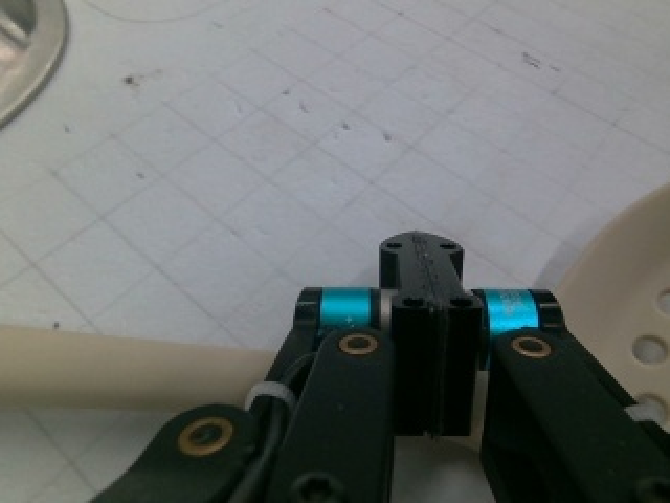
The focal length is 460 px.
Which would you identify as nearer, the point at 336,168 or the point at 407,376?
the point at 407,376

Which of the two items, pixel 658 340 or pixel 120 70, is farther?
pixel 120 70

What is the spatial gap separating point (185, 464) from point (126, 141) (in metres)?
0.117

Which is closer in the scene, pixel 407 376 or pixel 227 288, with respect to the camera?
pixel 407 376

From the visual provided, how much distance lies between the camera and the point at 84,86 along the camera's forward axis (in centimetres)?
15.6

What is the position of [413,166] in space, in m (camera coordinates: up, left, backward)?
(0.026, -0.025, -0.140)

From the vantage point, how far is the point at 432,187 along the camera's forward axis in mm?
135

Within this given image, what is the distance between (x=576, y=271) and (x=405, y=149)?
0.218 ft

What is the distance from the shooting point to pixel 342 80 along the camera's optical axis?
161 mm

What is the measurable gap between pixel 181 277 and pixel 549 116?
131 millimetres

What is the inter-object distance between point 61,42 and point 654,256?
19.7 cm

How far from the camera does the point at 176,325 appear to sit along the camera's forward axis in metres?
0.111

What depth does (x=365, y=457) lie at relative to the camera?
0.048 m

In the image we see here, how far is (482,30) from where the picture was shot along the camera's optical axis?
180mm

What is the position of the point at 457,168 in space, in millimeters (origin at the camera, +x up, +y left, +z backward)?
(26, -38, -139)

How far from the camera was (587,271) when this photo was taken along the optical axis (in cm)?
9.7

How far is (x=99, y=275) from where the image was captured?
0.119 m
